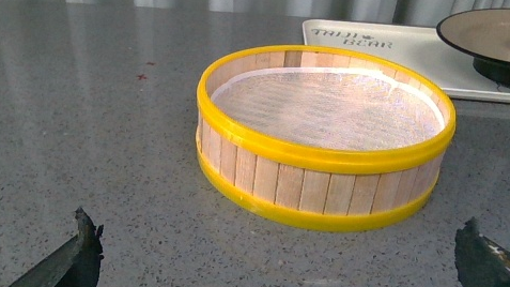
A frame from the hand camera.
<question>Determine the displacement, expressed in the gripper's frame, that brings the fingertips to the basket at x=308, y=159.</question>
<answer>The gripper should go 0.040 m right, 0.075 m down and 0.166 m forward.</answer>
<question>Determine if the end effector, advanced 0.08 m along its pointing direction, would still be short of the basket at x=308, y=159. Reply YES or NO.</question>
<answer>YES.</answer>
